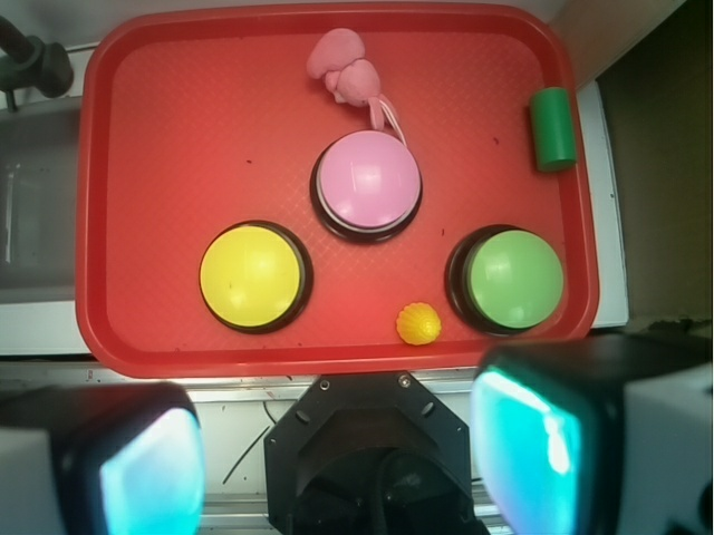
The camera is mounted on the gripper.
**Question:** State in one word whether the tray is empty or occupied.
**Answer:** Occupied

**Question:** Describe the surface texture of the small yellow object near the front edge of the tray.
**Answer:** Its surface is covered in raised ridges.

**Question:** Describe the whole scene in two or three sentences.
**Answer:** A red tray seen from above holds three round, dome-topped buttons in pink, yellow and green, each with a black base. Also on it are a pink plush-like object, a green cylinder and a small ridged yellow object. Black gripper parts with glowing bluish pads show at the bottom of the view, and part of a grey sink is visible at the left.

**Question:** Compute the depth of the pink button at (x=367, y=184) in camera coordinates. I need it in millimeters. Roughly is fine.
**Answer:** About 265 millimetres

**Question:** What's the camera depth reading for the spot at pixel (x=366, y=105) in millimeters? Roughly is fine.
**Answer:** About 277 millimetres

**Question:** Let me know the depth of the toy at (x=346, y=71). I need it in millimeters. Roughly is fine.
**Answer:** About 266 millimetres

